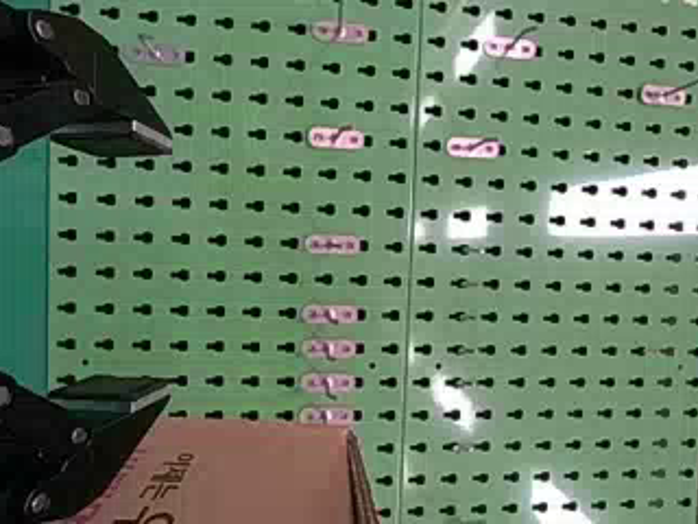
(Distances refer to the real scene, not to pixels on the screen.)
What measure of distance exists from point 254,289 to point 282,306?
4.6cm

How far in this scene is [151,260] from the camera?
0.658 meters

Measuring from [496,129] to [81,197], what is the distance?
0.582 meters

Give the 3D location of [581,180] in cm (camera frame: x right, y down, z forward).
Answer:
(34.7, -12.2, 68.6)

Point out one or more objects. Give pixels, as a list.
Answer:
- box [249,468]

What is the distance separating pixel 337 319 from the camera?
0.679m

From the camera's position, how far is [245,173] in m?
0.657

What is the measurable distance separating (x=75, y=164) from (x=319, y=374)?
44.1 cm

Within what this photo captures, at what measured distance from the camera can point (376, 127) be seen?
0.664m

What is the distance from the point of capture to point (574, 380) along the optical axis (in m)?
0.726

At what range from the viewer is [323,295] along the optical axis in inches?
26.61

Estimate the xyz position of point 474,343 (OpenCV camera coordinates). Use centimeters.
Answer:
(18.8, 12.3, 69.5)

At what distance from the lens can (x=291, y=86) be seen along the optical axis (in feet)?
2.143

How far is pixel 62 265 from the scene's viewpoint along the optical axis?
65.2 centimetres

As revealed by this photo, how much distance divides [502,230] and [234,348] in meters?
0.424
